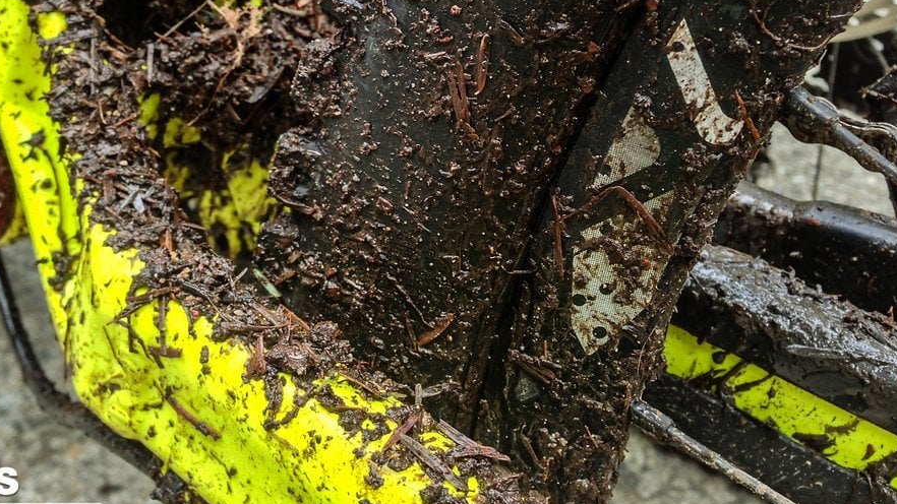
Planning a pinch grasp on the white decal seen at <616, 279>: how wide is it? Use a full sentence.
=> In reality, the white decal seen at <616, 279> is 15 mm wide.
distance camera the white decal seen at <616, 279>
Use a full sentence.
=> The image puts the white decal seen at <616, 279> at a depth of 242 mm.
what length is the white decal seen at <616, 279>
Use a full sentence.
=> The maximum extent of the white decal seen at <616, 279> is roughly 31 mm.
